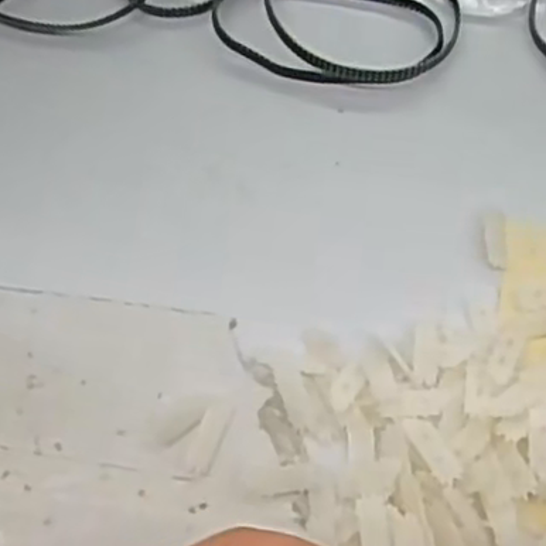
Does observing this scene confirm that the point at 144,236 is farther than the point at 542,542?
Yes

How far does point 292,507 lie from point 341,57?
0.445 ft

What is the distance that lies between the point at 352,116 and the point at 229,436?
105 millimetres

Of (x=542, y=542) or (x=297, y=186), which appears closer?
(x=542, y=542)

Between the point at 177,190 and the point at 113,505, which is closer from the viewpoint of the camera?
the point at 113,505

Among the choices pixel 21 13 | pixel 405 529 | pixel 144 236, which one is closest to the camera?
pixel 405 529

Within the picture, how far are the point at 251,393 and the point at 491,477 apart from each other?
6.8 cm

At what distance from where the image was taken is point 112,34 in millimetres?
302

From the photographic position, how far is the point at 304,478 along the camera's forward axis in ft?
0.804

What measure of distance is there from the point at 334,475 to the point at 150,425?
5.2 centimetres

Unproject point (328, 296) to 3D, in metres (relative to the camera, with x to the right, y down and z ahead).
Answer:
(0.016, 0.007, 0.264)

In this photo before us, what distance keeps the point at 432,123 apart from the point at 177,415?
116mm

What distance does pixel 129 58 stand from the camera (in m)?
0.299

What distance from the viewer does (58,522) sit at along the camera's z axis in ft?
0.809

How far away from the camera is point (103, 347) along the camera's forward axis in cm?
26.4

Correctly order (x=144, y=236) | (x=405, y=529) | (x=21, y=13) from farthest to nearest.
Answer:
(x=21, y=13) → (x=144, y=236) → (x=405, y=529)

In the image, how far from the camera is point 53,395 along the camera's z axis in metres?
0.259

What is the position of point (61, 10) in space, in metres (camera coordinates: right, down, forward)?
(-0.070, -0.086, 0.304)

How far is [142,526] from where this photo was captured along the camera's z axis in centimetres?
24.4

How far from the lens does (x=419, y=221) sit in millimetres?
270

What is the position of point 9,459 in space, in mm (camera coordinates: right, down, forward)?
(-71, 50, 253)

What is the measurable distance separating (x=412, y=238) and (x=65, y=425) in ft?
0.366

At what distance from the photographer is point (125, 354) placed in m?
0.263
